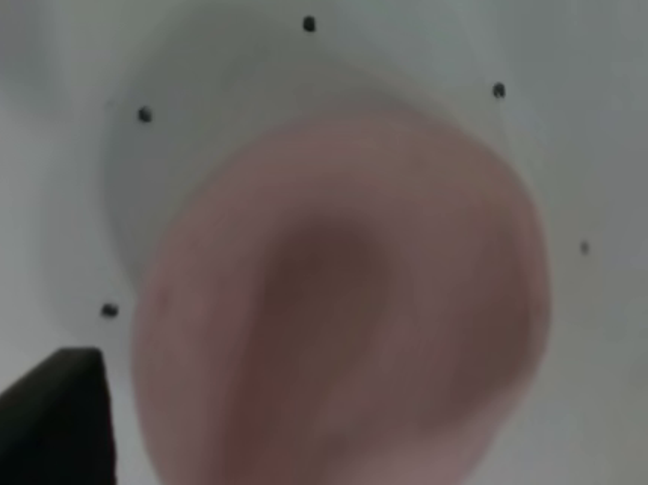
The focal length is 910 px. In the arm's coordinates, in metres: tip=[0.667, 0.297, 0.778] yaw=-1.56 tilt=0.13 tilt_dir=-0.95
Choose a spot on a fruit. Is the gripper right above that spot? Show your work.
Fruit: at (339, 327)
Spot straight below the gripper: (360, 275)
Offset right in the image ≈ -0.004 m
Offset up in the image ≈ -0.010 m
Image right, in the arm's axes = (cos(yaw), sin(yaw)) = (cos(-1.56), sin(-1.56)) = (0.011, -1.000)
Image up, in the arm's axes = (-sin(yaw), cos(yaw)) = (1.000, 0.011)
Move = offset right × image right + offset up × image up = -0.004 × (0.011, -1.000) + (-0.010) × (1.000, 0.011) = (-0.010, 0.004) m
Target = tip + move = (0.667, 0.297) + (-0.010, 0.004) = (0.657, 0.301) m
Length of the move = √((-0.010)² + 0.004²) = 0.011 m
Lined up (within 0.02 m)? 0.011 < 0.02, so yes
